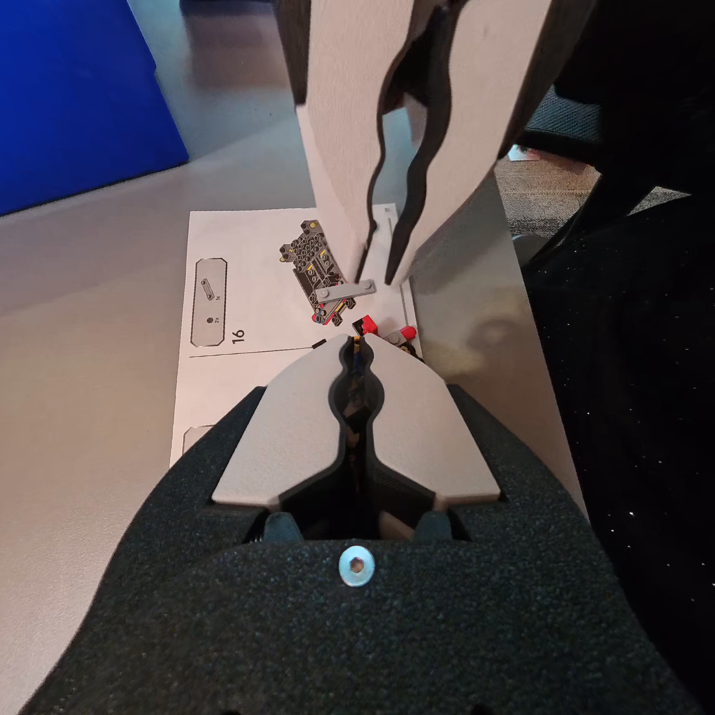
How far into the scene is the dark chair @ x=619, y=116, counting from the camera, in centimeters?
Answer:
Maybe 24.5cm.
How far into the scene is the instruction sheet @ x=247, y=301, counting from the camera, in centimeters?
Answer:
Maybe 17.0cm.
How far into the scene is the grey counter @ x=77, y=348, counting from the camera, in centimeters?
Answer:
Maybe 15.7cm.
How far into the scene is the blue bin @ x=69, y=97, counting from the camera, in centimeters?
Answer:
Maybe 14.6cm.
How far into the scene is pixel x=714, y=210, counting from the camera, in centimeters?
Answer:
Maybe 20.0cm.
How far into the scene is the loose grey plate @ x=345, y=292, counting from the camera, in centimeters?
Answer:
Maybe 17.0cm.
